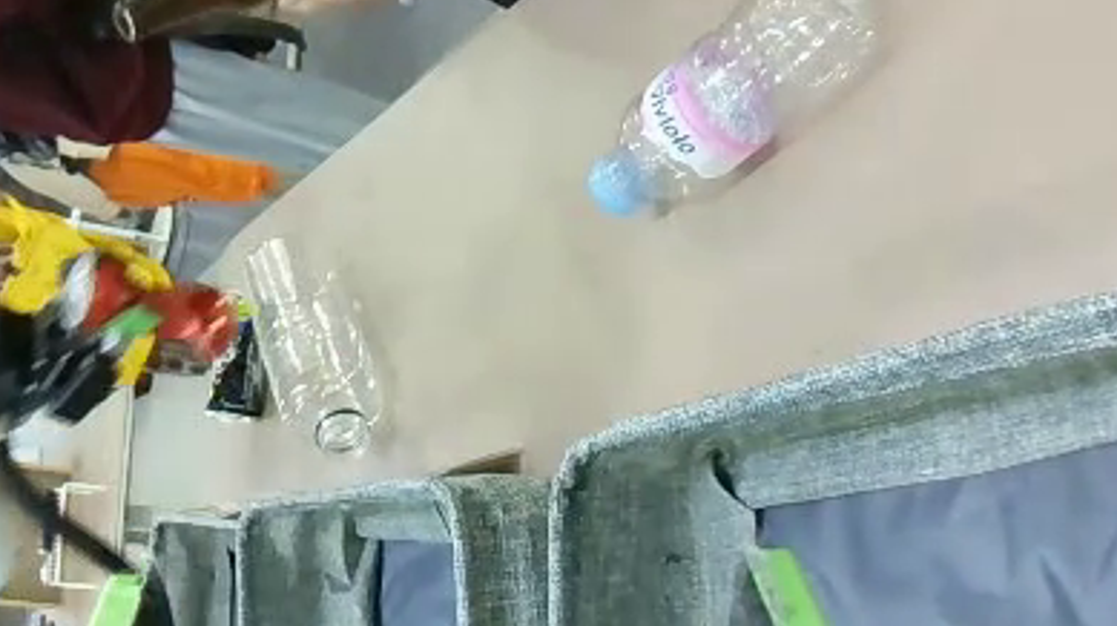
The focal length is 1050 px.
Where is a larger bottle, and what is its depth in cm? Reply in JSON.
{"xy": [796, 41], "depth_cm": 41.7}
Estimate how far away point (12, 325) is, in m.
0.771
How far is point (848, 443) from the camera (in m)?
0.392
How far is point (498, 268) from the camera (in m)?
0.681
